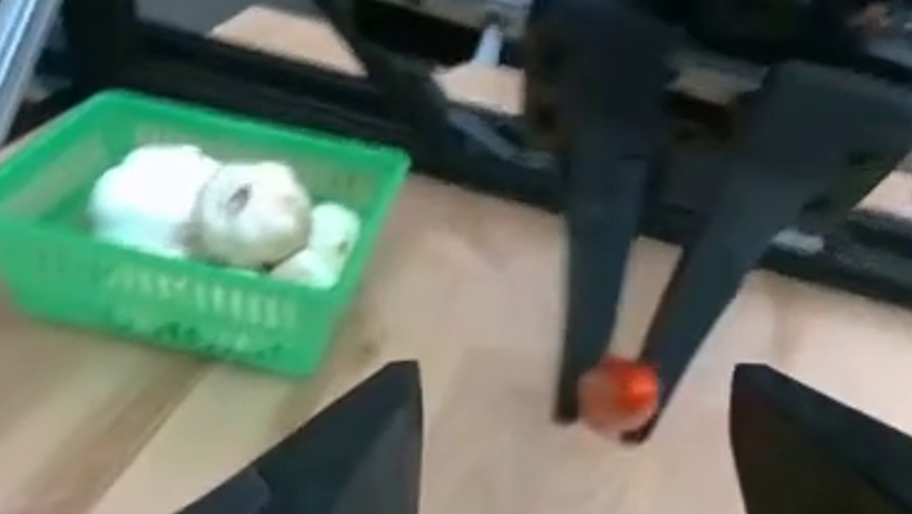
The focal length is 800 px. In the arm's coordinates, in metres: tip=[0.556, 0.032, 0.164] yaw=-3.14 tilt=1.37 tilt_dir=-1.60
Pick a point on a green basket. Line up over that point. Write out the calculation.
Green basket: at (238, 317)
Where the gripper would land: below the picture
Offset right in the picture: about -0.096 m
Offset up in the picture: about 0.164 m
Picture right, in the arm's axes = (cos(yaw), sin(yaw)) = (cos(-3.14), sin(-3.14)) = (-1.000, -0.002)
Picture up, in the arm's axes = (-sin(yaw), cos(yaw)) = (0.002, -1.000)
Move = offset right * picture right + offset up * picture up = -0.096 * (-1.000, -0.002) + 0.164 * (0.002, -1.000) = (0.096, -0.164) m
New position = tip + move = (0.556, 0.032) + (0.096, -0.164) = (0.652, -0.132) m
Distance to move = sqrt(0.096^2 + (-0.164)^2) = 0.190 m
Lined up before moving (within 0.02 m)? 0.190 >= 0.02, so no
